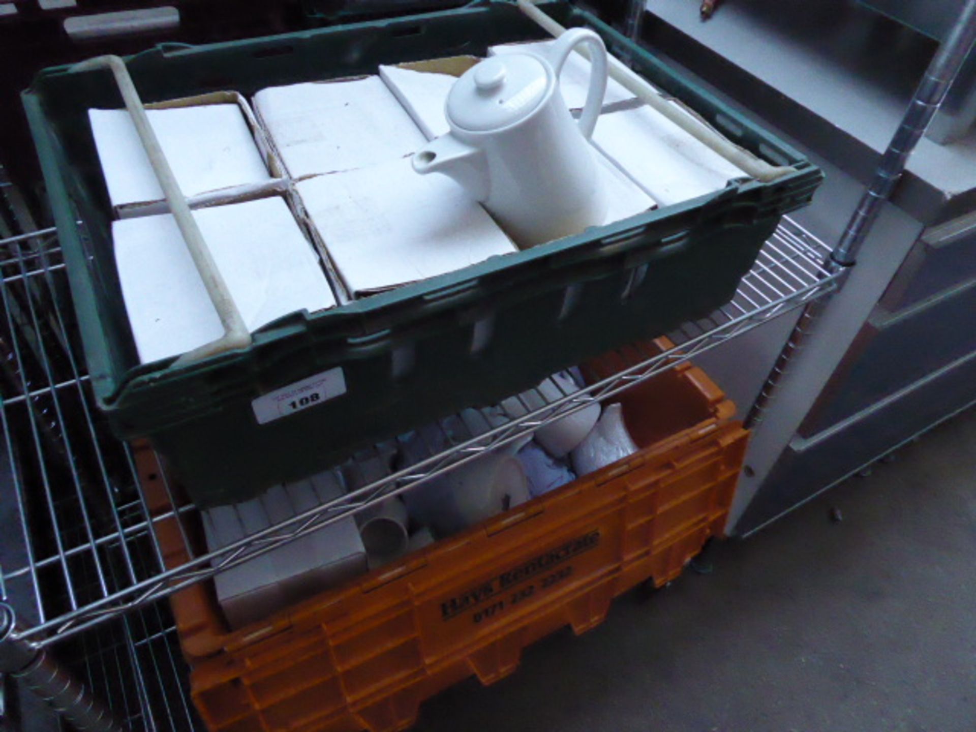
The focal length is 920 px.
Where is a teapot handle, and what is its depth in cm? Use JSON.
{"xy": [595, 71], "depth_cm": 65.8}
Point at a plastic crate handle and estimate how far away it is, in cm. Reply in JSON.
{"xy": [181, 214], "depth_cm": 62.6}
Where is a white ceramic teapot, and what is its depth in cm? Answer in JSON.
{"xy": [526, 142], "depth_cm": 61.8}
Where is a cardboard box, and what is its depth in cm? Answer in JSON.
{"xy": [237, 255], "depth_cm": 63.0}
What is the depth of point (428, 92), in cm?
78.0
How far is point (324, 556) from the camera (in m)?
0.766
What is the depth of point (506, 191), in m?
0.647
